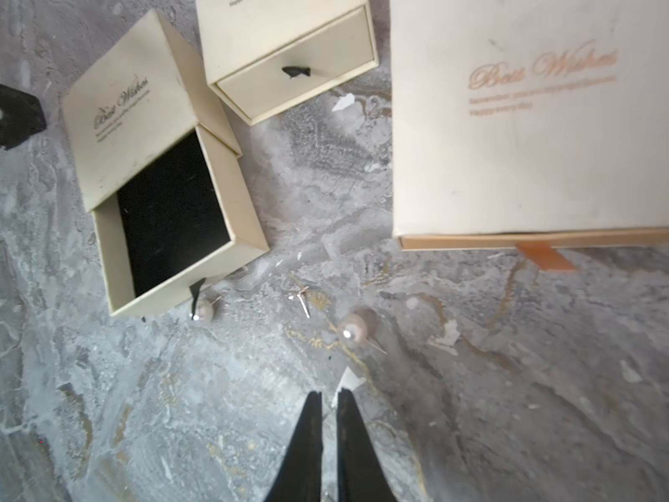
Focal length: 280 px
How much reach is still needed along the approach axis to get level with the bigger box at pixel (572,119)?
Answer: 30 mm
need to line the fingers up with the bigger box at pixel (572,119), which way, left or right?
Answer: right
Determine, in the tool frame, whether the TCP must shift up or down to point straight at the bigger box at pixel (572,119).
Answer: up
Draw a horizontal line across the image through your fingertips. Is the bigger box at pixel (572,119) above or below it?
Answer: above
